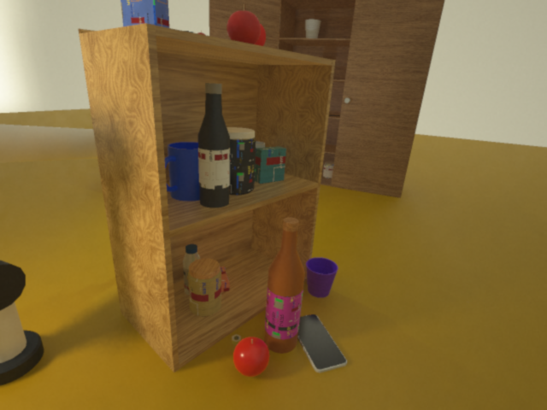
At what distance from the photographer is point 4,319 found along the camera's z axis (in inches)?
21.74

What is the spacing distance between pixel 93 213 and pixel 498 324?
1.453 m

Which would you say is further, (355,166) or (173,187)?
(355,166)

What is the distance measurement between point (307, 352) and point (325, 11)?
1848mm

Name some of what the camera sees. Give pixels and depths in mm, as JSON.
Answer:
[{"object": "jar", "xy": [204, 287], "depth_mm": 707}, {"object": "phone", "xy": [319, 344], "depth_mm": 687}, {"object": "mug", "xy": [183, 171], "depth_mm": 612}, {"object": "bottle", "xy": [285, 293], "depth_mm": 611}]

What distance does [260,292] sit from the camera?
2.762 feet

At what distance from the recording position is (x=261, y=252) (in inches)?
40.68

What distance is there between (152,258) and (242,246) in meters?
0.492

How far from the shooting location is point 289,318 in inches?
25.02

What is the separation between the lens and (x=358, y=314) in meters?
0.799

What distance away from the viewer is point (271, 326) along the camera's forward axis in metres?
0.653

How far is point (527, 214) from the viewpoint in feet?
5.196

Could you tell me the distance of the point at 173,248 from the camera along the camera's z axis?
2.678ft

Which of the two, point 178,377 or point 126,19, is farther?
point 178,377

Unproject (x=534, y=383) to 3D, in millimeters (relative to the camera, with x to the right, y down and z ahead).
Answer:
(542, 370, 637)

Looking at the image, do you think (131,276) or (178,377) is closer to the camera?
(178,377)

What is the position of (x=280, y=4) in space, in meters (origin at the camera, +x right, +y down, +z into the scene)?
(0.038, -1.062, 1.625)

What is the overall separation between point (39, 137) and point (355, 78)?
1448 mm
